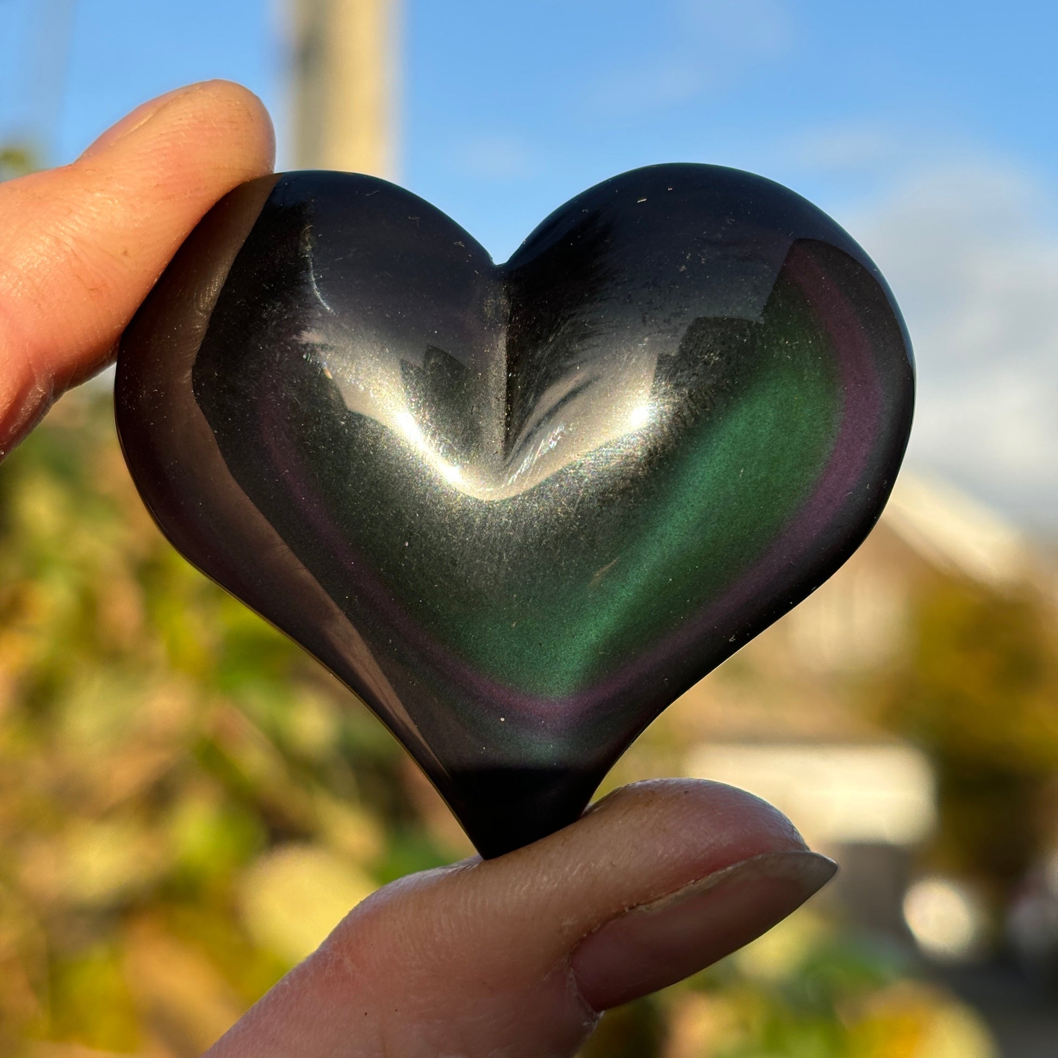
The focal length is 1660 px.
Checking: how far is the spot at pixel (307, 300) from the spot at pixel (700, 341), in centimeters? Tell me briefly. Estimated: 3 cm.
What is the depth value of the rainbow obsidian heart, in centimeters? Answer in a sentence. It's about 12 cm away.
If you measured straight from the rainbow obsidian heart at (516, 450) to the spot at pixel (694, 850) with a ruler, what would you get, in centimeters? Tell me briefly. About 3 cm, straight-line.
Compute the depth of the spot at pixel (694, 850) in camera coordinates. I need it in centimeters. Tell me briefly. Looks like 11 cm.
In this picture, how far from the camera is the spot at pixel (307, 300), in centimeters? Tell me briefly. Roughly 12 cm from the viewpoint.
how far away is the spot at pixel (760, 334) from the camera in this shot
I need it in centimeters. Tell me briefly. 12 cm from the camera.
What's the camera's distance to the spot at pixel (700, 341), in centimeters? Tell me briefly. 12 cm from the camera.
